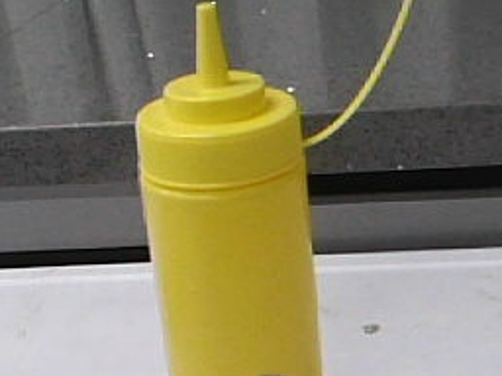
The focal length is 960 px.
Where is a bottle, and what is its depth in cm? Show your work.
Position in the image: (224, 194)
Opposite edges: (148, 227), (308, 213)
Apparent size = √((308 − 148)² + (227 − 213)²) = 161 px
True size ≈ 5.9 cm
Distance = focal length × true size ÷ apparent size = 960 × 5.9 ÷ 161 = 35.2 cm
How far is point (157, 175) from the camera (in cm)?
34.1
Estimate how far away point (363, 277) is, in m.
0.573
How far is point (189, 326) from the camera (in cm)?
36.1
